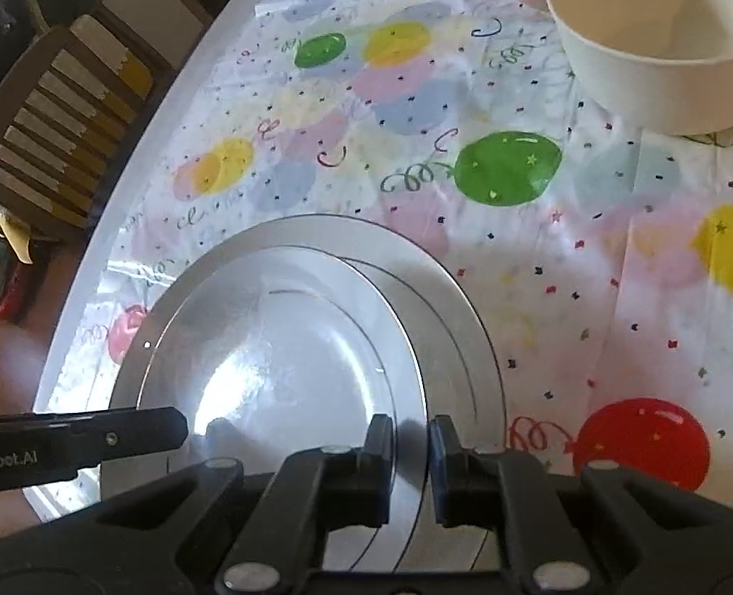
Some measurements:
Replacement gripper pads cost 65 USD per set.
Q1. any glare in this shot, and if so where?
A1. Yes, bright glare on the top plate.

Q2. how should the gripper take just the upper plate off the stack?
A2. Pinch only the upper plate's rim and lift slowly, keeping it level so it doesn't drag the one below.

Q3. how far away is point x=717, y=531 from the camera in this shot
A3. 0.056m

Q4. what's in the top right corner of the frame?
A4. It's a white or cream bowl-like container, partly cut off by the frame.

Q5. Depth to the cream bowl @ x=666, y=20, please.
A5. 0.218m

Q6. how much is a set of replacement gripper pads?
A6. A set costs 65 USD.

